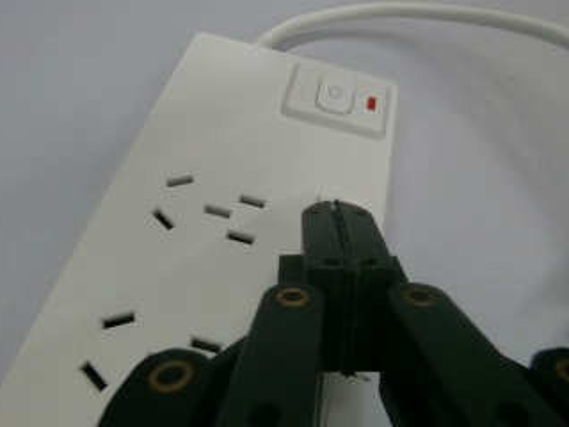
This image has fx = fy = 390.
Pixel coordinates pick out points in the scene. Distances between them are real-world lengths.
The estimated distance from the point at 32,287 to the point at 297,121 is 10.2 centimeters.
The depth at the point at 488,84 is 19.1 centimeters.
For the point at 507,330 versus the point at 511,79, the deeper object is the point at 511,79.
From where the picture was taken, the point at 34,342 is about 9.4 centimeters away.
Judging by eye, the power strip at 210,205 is 11.6 centimeters from the camera.
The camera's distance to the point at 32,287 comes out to 12.4 centimeters.
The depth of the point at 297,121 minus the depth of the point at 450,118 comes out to -4.2 centimeters.
